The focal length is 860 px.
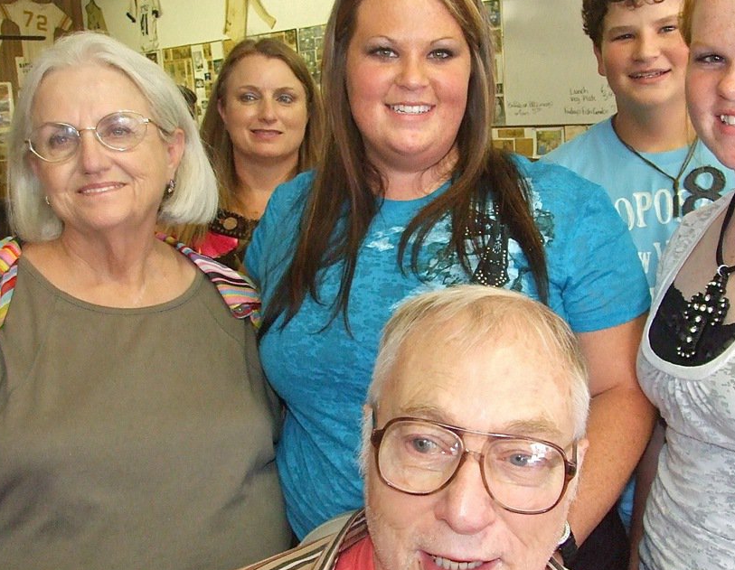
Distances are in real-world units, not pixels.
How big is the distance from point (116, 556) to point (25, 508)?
0.18 metres

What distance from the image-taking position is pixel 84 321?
1.68m

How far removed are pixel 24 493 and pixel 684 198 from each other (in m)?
1.63

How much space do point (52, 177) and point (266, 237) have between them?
1.50 ft

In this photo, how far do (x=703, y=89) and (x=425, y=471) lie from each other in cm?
79

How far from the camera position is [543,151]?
20.4 ft

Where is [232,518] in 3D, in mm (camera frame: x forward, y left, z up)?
(1662, 261, -454)

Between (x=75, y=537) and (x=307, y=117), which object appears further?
(x=307, y=117)

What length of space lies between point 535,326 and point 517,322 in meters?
0.03

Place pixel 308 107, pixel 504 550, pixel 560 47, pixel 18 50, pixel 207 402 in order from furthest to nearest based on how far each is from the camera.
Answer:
pixel 18 50, pixel 560 47, pixel 308 107, pixel 207 402, pixel 504 550

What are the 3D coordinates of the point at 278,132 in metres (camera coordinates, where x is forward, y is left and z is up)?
(3.19, 0.32, 0.56)

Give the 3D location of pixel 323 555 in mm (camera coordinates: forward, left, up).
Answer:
(1205, 63, -384)

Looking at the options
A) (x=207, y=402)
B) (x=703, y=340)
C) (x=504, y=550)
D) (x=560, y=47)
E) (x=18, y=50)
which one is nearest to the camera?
(x=504, y=550)

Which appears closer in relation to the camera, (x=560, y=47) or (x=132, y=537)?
(x=132, y=537)

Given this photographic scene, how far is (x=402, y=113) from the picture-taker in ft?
5.33

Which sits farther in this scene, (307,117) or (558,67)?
(558,67)

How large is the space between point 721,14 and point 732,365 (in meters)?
0.56

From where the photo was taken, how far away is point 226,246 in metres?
2.98

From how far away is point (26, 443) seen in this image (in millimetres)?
1522

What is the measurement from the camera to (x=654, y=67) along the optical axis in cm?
216

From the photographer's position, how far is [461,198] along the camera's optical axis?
163 cm

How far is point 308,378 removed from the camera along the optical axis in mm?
1637

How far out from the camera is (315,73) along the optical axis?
810 cm
